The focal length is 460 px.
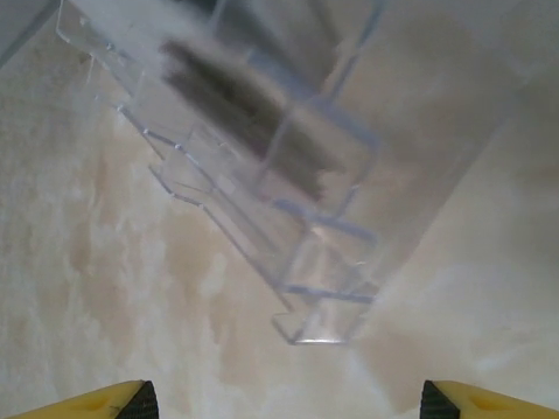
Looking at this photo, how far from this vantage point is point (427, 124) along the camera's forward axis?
14.6cm

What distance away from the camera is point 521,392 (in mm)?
120

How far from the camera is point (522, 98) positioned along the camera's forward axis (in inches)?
4.99

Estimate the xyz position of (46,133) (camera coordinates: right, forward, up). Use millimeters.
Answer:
(-196, 389, 63)

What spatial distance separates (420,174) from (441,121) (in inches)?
0.68

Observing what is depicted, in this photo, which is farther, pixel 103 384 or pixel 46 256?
pixel 46 256

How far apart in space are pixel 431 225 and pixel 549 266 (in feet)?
0.12

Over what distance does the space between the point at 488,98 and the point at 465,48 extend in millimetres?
18

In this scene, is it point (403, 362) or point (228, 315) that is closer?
point (403, 362)

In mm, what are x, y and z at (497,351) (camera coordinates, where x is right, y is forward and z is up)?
(61, 125, -40)

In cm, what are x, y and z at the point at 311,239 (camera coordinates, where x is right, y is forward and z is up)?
(1.2, 17.6, -1.2)

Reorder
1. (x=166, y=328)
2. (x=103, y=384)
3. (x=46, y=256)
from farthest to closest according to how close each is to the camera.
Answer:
(x=46, y=256) → (x=103, y=384) → (x=166, y=328)

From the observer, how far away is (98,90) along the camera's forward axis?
32.0 cm

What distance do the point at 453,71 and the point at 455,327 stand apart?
0.08 meters

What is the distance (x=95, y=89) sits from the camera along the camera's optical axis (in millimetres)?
325

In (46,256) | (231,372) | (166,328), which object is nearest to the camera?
(231,372)

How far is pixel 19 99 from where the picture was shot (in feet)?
1.47

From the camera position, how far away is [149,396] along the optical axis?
0.09 m

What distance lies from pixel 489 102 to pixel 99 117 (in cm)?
26.1

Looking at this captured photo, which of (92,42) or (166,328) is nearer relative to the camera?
(166,328)

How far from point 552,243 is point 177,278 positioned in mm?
174

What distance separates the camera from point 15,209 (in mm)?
435

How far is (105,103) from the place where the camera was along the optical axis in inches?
12.26
